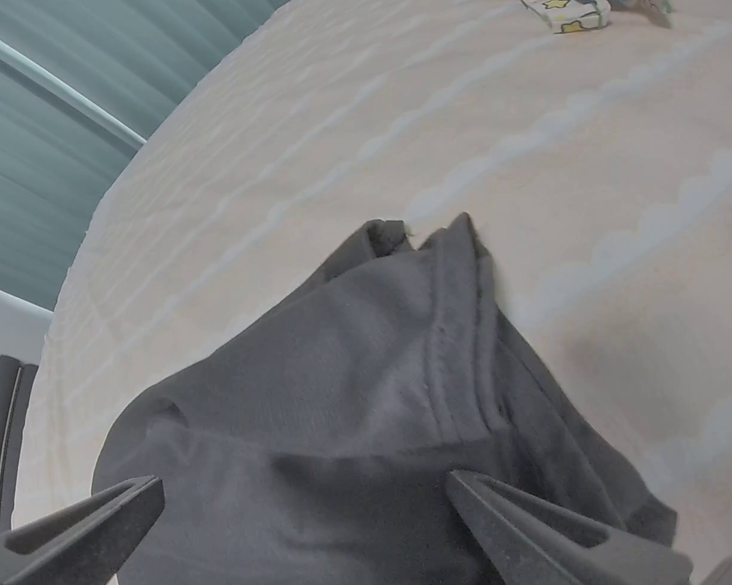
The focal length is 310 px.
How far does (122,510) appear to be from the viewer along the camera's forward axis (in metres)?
0.05

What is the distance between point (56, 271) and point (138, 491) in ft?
7.60

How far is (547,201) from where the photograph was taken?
0.14 meters

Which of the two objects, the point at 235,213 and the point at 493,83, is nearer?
the point at 493,83

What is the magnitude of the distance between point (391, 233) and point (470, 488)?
115 mm

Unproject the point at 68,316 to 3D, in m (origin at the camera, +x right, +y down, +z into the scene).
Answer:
(-0.696, 0.041, 0.515)

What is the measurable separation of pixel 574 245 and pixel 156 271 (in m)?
0.38

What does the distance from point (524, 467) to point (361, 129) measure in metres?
0.24

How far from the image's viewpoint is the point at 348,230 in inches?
7.35

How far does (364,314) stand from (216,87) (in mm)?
795

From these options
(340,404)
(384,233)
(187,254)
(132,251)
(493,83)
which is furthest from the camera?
(132,251)

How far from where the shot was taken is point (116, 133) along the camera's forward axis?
106.8 centimetres

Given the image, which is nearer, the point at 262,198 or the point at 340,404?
the point at 340,404

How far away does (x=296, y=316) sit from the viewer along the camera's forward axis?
145mm

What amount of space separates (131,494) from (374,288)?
113mm

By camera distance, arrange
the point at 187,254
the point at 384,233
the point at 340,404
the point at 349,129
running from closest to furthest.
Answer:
the point at 340,404 → the point at 384,233 → the point at 349,129 → the point at 187,254

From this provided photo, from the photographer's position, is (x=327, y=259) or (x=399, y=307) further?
(x=327, y=259)

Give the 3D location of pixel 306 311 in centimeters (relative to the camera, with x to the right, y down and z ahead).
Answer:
(-2.8, 0.9, 14.3)

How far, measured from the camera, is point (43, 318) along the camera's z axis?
1.44 meters

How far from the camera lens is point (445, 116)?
0.19 meters

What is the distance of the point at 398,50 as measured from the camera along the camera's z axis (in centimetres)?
26.5

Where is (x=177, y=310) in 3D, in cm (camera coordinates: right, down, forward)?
(-17.1, 1.4, 24.7)

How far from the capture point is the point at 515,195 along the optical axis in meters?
0.15
